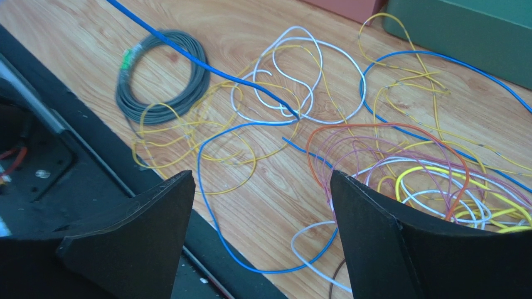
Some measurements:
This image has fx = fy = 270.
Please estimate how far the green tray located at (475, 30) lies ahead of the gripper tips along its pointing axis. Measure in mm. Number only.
135
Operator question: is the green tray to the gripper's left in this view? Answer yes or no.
no
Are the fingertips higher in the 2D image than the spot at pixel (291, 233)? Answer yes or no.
yes
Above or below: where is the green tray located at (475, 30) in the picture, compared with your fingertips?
above
